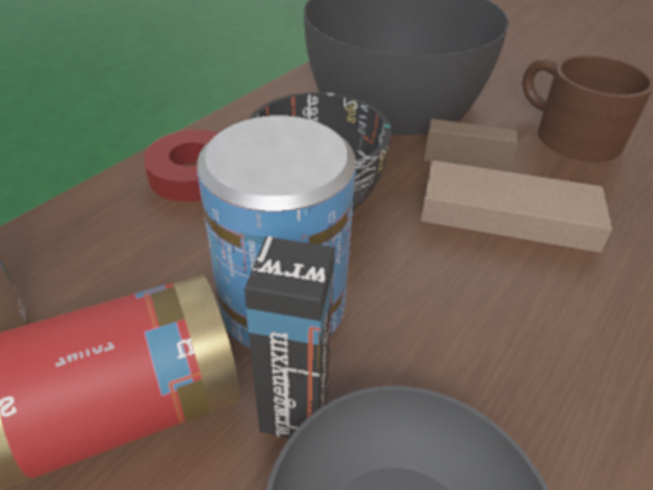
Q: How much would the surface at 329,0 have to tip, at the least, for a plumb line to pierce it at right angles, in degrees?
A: 87
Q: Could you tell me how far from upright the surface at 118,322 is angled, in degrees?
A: 89
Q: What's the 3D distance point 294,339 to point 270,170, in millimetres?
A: 76
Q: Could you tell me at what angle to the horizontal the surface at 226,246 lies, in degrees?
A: 90
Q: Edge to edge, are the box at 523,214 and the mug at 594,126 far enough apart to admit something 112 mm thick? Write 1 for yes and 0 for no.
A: 0
